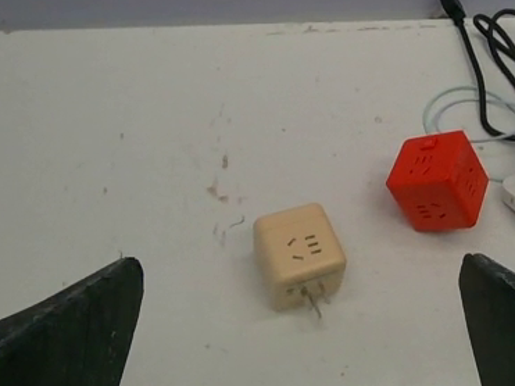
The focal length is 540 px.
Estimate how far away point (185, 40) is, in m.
0.591
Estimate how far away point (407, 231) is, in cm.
47.7
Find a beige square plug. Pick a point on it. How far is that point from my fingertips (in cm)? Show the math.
Where the fingertips would meet: pixel (302, 262), depth ≈ 14.8 cm
Beige square plug: pixel (300, 257), depth ≈ 38.5 cm
Ahead = object depth - fingertip depth = 38.5 - 14.8 = 23.7 cm
Right of the fingertips ≈ -1.4 cm
Down from the fingertips ≈ 3.6 cm
Distance = sqrt(ahead^2 + right^2 + down^2) = sqrt(23.7^2 + (-1.4)^2 + 3.6^2) = 24.0 cm
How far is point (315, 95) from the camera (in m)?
0.563
